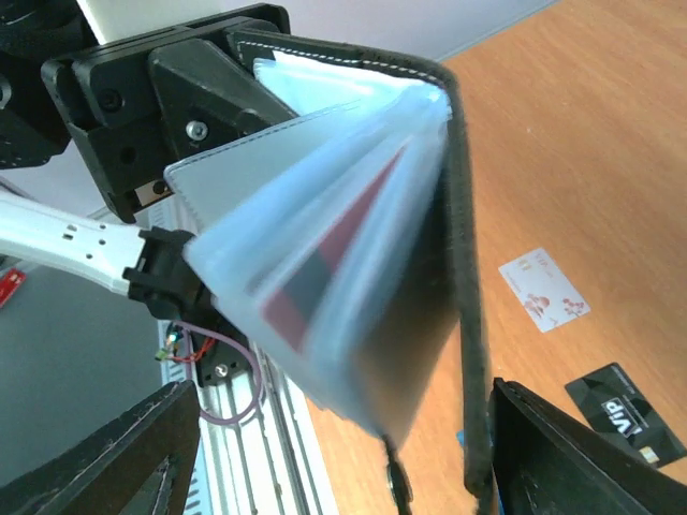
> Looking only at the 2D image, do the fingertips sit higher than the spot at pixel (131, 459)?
yes
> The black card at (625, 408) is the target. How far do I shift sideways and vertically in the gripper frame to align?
right: 24.9 centimeters, then down: 21.1 centimeters
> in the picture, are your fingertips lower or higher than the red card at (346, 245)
lower
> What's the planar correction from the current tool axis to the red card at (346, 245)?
right: 0.0 centimeters, then up: 3.7 centimeters
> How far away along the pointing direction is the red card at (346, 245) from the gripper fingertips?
0.5 centimeters
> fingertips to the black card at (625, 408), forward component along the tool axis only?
20.4 centimeters
